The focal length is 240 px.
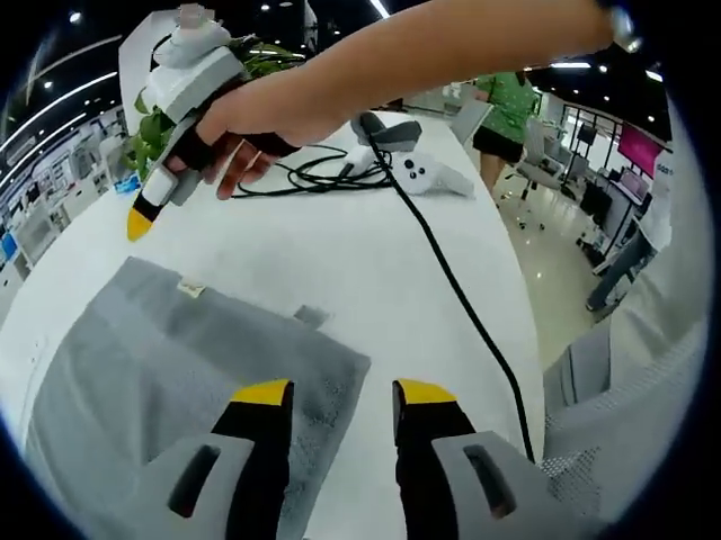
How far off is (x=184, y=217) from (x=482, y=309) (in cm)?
41.2

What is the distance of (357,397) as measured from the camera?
14.0 centimetres

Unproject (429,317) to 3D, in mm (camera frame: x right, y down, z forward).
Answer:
(63, 36, 186)

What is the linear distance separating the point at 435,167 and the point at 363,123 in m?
0.29

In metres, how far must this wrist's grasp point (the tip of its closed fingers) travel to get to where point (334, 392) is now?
0.03

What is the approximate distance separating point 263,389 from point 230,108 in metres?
0.16

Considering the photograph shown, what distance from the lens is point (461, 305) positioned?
7.67 inches

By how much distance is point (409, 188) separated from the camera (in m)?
0.33

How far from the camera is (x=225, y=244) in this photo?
24.6cm

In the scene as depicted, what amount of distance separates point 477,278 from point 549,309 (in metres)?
1.69

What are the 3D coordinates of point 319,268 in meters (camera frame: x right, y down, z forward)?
(-0.032, -0.006, 0.222)

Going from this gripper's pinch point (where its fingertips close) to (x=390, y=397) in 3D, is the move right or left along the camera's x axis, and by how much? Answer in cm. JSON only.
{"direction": "right", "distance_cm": 2.7}

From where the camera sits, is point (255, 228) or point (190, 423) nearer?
point (190, 423)

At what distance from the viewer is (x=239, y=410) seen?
0.07 m

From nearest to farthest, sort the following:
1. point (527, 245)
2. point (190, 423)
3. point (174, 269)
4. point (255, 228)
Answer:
1. point (190, 423)
2. point (174, 269)
3. point (255, 228)
4. point (527, 245)

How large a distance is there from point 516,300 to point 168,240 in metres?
0.43

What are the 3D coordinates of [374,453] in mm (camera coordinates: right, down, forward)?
(13, 107, 112)

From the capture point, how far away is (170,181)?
0.12 m

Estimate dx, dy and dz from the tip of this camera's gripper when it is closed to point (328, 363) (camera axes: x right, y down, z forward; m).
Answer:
(-0.015, 0.011, 0.032)

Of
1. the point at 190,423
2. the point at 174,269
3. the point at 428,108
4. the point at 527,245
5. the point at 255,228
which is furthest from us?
the point at 428,108

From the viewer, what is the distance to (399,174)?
0.34m

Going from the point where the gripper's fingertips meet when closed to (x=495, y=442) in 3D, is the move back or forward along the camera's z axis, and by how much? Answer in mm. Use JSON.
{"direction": "back", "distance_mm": 73}

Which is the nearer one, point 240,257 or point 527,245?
point 240,257

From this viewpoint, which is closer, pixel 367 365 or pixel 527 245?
pixel 367 365

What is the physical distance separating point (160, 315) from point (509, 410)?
1.012 ft

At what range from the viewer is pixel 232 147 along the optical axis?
0.550 feet

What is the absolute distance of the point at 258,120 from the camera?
0.12m
